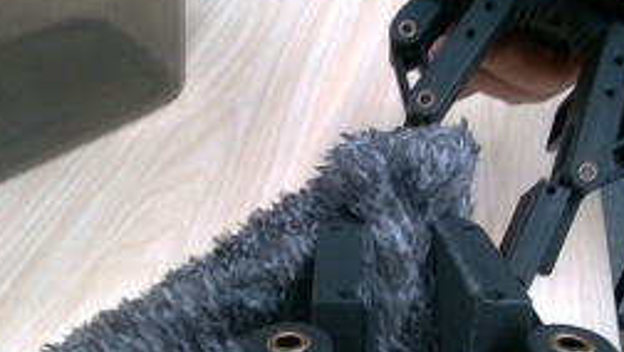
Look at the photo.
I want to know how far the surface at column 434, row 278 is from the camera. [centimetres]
9.5 centimeters
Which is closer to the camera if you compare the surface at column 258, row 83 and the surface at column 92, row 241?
the surface at column 92, row 241
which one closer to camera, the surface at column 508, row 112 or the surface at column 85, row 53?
the surface at column 85, row 53
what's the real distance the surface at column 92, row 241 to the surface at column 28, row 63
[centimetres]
8.9 centimeters
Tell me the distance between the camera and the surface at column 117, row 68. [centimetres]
30.7 centimeters
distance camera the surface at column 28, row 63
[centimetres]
26.8 centimeters
